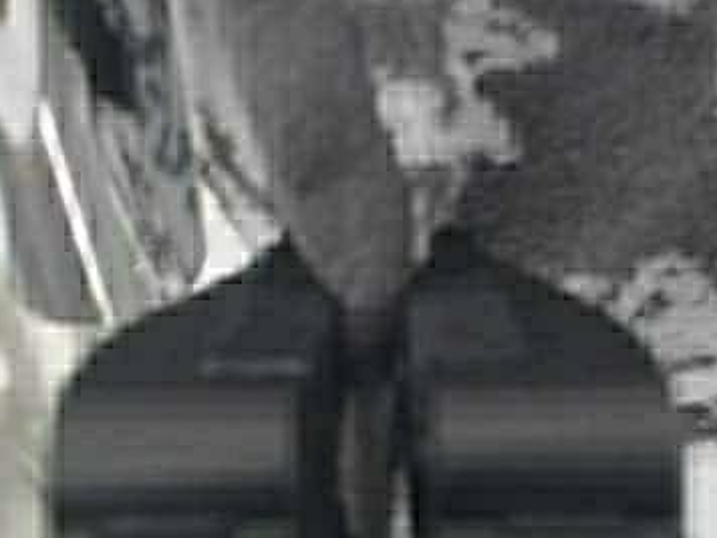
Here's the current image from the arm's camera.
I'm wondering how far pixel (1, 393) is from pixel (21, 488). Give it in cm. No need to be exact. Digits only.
5

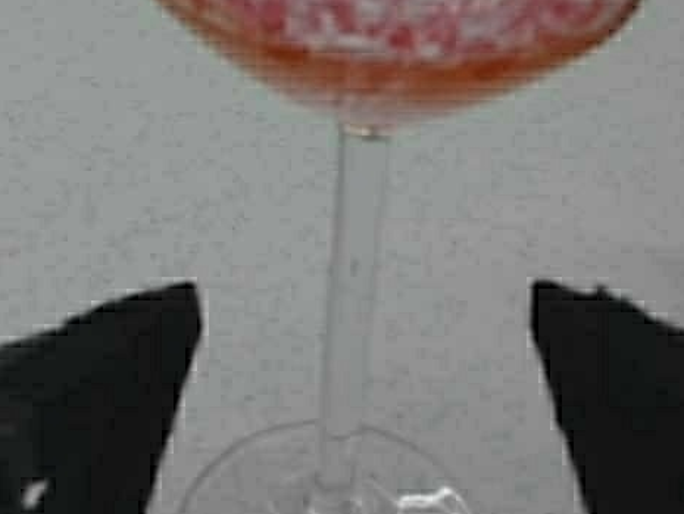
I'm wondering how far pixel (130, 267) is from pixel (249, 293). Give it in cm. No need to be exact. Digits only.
4

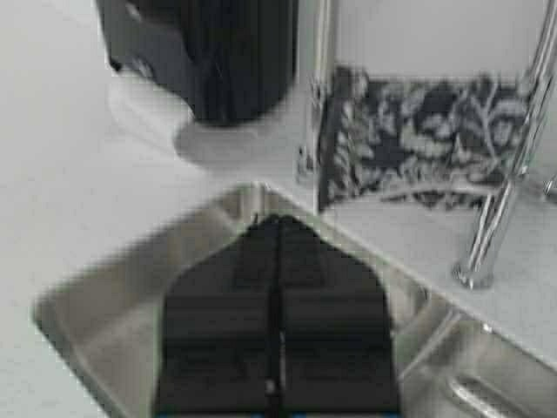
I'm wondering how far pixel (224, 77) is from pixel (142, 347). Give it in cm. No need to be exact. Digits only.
38

